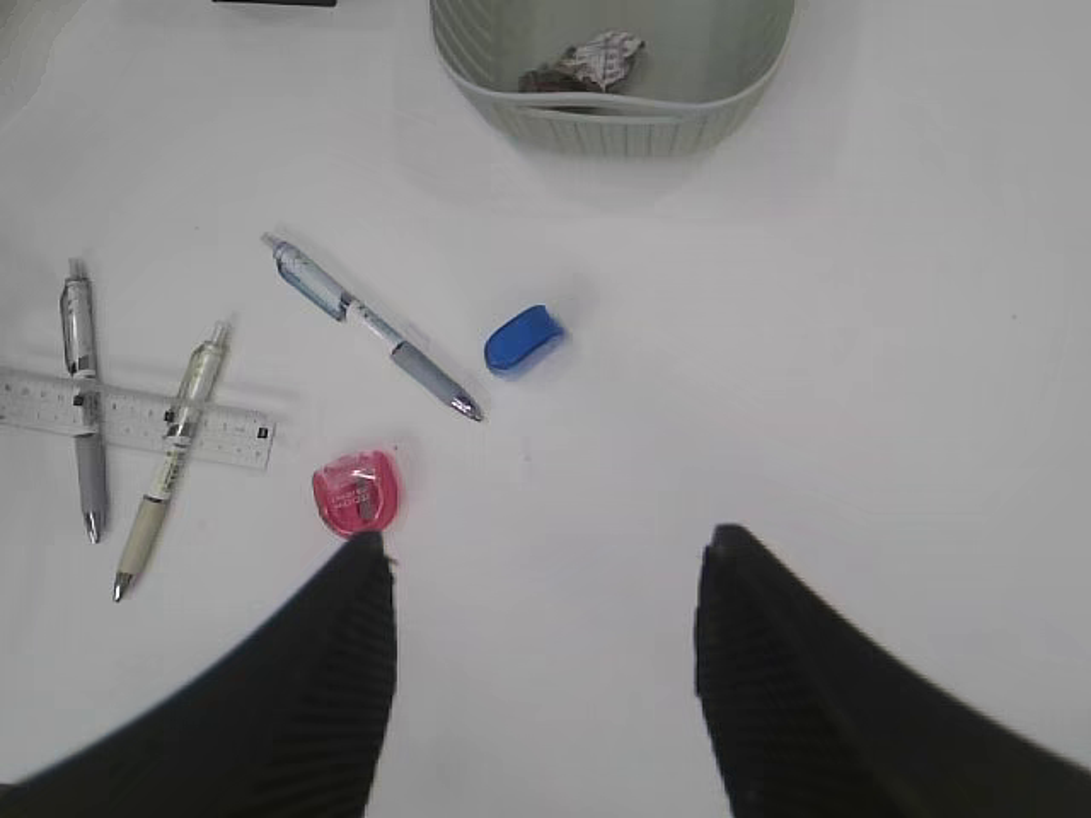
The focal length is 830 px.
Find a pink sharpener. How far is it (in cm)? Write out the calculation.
Position in the image: (357, 493)
Opposite edges: (316, 502), (401, 485)
Span in the image = √((401 - 316)² + (502 - 485)²) = 87 px
True span ≈ 4.1 cm
Depth = focal length · true span / span in the image = 830 · 4.1 / 87 = 39.1 cm
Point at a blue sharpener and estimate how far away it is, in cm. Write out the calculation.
Position in the image: (525, 338)
Opposite edges: (486, 366), (554, 317)
Span in the image = √((554 - 486)² + (366 - 317)²) = 84 px
True span ≈ 4.0 cm
Depth = focal length · true span / span in the image = 830 · 4.0 / 84 = 39.5 cm
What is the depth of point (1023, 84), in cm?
40.9
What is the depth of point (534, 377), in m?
0.42
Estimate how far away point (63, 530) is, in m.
0.44
